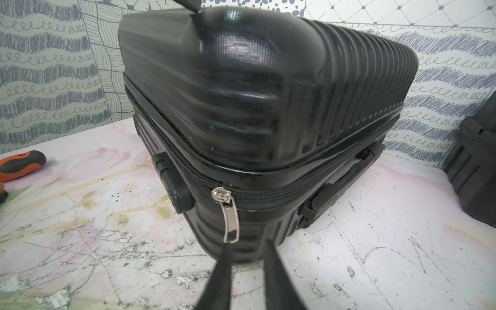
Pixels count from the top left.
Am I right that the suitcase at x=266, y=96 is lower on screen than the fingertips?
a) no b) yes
a
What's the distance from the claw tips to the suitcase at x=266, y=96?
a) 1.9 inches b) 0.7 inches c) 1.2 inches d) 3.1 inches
d
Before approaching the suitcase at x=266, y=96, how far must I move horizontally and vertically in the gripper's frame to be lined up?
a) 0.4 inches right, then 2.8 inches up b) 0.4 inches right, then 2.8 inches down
a
